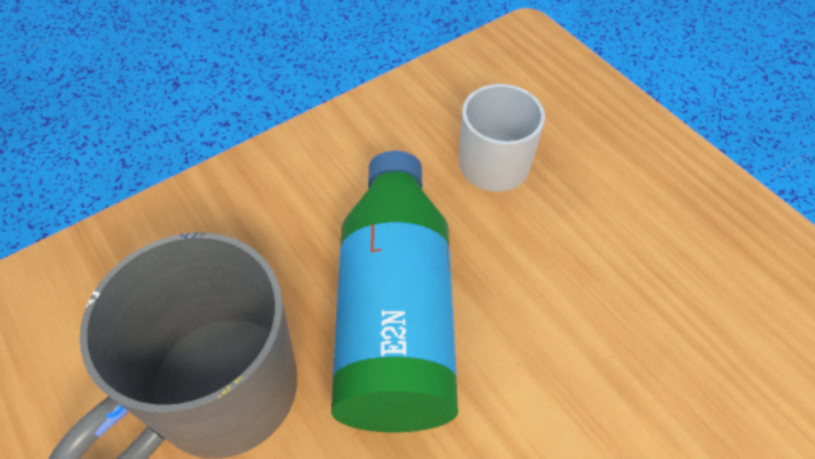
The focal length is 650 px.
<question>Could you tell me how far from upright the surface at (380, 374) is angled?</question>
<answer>78°</answer>
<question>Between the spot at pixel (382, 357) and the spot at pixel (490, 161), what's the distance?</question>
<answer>145 millimetres</answer>
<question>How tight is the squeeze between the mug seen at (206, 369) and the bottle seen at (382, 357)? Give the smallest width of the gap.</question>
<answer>19 millimetres</answer>
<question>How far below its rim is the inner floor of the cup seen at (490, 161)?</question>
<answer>38 millimetres</answer>
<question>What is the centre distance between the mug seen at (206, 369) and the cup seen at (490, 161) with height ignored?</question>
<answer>204 millimetres</answer>
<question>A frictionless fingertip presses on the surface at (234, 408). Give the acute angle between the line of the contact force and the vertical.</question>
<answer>87°</answer>
